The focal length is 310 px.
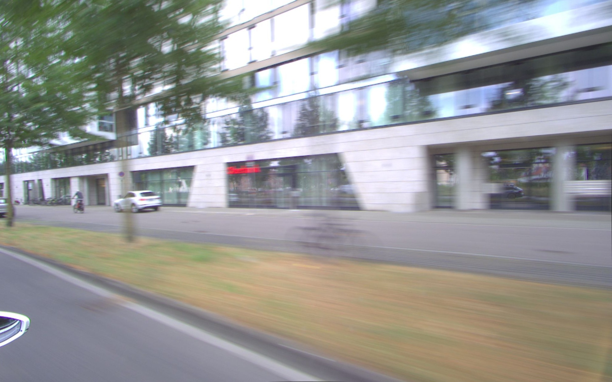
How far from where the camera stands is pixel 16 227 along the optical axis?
1335cm

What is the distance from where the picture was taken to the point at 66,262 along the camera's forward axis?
21.8ft

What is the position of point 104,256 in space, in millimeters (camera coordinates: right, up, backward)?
(-4508, -1279, -6978)

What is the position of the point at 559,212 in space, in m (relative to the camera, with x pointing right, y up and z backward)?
(11.56, -0.68, -14.29)

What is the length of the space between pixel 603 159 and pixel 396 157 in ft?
37.9

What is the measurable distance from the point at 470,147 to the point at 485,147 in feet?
2.40

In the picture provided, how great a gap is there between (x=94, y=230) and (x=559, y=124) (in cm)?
1968

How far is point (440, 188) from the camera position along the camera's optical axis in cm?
1856

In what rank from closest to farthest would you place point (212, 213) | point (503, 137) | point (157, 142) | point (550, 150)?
point (503, 137)
point (550, 150)
point (212, 213)
point (157, 142)

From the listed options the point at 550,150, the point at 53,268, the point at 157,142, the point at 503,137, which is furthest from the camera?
the point at 157,142

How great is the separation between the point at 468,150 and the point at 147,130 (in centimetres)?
2869

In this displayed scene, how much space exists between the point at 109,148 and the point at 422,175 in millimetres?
38517

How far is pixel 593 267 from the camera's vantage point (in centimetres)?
579

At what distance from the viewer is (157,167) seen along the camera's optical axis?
98.5ft

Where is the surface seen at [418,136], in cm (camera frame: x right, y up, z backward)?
(600, 314, -1682)

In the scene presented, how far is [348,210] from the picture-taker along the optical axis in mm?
19384

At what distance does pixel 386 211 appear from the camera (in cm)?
1787

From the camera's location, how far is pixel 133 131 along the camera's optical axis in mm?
32590

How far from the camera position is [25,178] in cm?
4964

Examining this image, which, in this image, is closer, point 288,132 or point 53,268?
point 53,268

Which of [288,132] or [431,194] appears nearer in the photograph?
[431,194]

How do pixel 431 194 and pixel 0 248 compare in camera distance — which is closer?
pixel 0 248

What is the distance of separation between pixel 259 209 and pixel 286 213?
3.87 m
